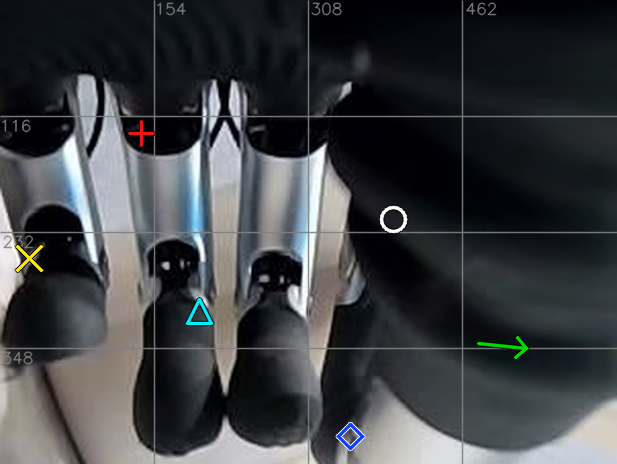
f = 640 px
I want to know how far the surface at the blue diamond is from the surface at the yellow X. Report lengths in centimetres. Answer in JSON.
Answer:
{"answer_cm": 6.9}
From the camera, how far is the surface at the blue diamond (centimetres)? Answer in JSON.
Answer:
{"answer_cm": 11.3}
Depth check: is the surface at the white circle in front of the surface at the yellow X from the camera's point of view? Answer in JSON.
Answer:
{"answer": true}
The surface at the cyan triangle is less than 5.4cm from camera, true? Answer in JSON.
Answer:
{"answer": false}
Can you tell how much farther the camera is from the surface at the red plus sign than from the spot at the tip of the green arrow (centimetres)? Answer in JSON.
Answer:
{"answer_cm": 5.3}
